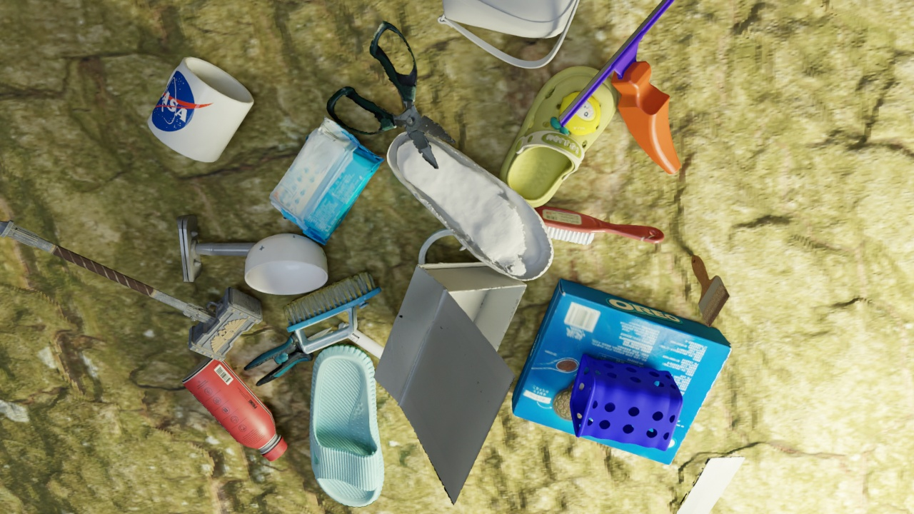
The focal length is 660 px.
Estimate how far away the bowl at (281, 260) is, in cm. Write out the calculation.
Edge pixels: (244, 264), (327, 264)
Actual size parallel to the image plane ~ 10.9 cm
Size in pixels = 327 - 244 = 83 px
Distance = focal length * actual size / size in pixels = 660 * 10.9 / 83 = 86.7 cm
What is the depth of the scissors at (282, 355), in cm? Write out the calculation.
Edge pixels: (244, 370), (296, 334)
Actual size parallel to the image plane ~ 9.1 cm
Size in pixels = sqrt((296 - 244)**2 + (370 - 334)**2) = 63 px
Distance = focal length * actual size / size in pixels = 660 * 9.1 / 63 = 95.3 cm
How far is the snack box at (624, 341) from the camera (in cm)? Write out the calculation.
Edge pixels: (533, 345), (704, 400)
Actual size parallel to the image plane ~ 24.5 cm
Size in pixels = sqrt((704 - 533)**2 + (400 - 345)**2) = 180 px
Distance = focal length * actual size / size in pixels = 660 * 24.5 / 180 = 89.8 cm
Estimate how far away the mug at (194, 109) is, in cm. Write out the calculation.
Edge pixels: (223, 70), (172, 149)
Actual size parallel to the image plane ~ 11.6 cm
Size in pixels = sqrt((223 - 172)**2 + (149 - 70)**2) = 94 px
Distance = focal length * actual size / size in pixels = 660 * 11.6 / 94 = 81.4 cm
